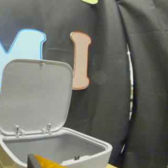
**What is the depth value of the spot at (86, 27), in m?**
1.04

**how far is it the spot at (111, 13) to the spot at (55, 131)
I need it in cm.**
117

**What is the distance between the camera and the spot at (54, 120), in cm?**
48

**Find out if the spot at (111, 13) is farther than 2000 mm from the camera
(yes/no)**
no

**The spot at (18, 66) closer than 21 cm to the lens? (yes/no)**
no

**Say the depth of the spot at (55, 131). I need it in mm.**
481

